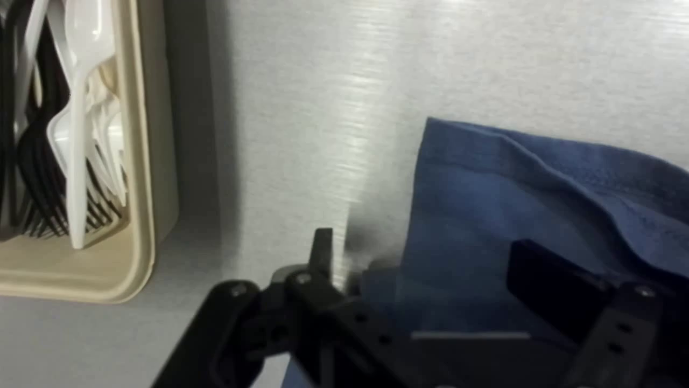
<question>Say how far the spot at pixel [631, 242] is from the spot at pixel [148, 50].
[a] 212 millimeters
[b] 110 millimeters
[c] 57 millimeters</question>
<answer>a</answer>
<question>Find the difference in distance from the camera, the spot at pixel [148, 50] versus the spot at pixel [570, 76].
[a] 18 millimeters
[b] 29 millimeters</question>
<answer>b</answer>
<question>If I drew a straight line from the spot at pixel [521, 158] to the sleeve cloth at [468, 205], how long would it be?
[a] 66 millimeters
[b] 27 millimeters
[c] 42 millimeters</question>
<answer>b</answer>
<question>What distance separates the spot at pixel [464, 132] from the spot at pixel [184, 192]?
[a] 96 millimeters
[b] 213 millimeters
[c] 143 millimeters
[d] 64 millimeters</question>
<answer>c</answer>
